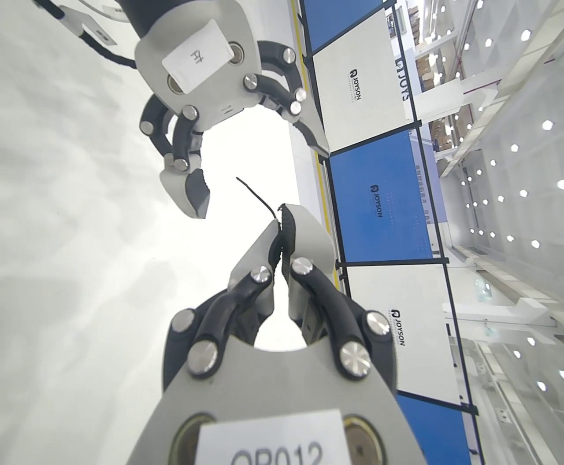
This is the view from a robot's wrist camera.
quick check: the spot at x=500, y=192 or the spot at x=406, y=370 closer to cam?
spot at x=406, y=370
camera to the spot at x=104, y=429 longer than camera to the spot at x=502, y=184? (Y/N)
N.
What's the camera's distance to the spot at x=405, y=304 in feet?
6.8
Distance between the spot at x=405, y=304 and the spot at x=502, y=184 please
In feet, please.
18.9
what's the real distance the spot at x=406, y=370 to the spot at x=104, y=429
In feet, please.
9.0
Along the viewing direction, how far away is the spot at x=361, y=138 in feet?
7.6
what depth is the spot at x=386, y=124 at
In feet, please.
7.1
